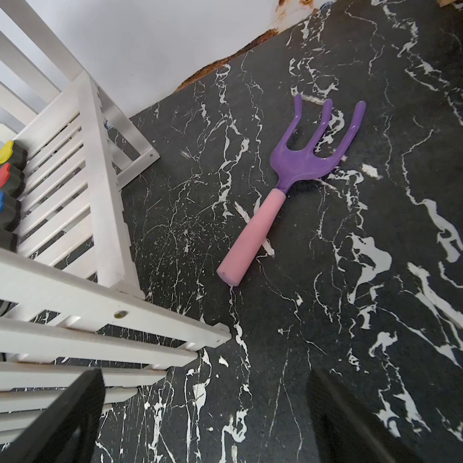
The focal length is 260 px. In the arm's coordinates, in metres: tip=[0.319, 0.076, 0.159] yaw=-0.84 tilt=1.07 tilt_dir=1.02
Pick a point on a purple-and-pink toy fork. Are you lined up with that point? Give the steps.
Purple-and-pink toy fork: at (308, 160)
Spot straight below the gripper: (294, 392)
Offset right in the picture ≈ 0.051 m
Offset up in the picture ≈ 0.199 m
Picture right, in the arm's axes = (cos(yaw), sin(yaw)) = (cos(-0.84), sin(-0.84)) = (0.667, -0.745)
Picture up, in the arm's axes = (-sin(yaw), cos(yaw)) = (0.745, 0.667)
Move = offset right × picture right + offset up × picture up = 0.051 × (0.667, -0.745) + 0.199 × (0.745, 0.667) = (0.182, 0.095) m
New position = tip + move = (0.319, 0.076) + (0.182, 0.095) = (0.501, 0.171) m
Length of the move = √(0.182² + 0.095²) = 0.205 m
Lined up (within 0.02 m)? 0.205 ≥ 0.02, so no
